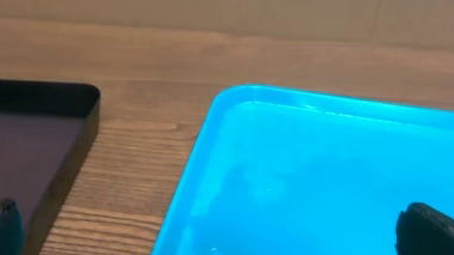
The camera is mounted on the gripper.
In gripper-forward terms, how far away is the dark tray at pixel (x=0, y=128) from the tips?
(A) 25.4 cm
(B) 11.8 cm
A
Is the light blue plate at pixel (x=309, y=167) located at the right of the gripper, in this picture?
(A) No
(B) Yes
B
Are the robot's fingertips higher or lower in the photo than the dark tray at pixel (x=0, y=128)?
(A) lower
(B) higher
A
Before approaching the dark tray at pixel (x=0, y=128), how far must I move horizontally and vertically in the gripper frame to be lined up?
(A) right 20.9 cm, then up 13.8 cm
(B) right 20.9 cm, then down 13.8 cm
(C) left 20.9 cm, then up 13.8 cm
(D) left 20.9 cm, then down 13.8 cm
D
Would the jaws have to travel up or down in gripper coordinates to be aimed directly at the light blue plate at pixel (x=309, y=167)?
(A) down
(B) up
A
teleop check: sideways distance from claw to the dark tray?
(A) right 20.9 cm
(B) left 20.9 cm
B
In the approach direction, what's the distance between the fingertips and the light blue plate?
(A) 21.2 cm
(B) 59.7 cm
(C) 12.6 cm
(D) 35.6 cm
A
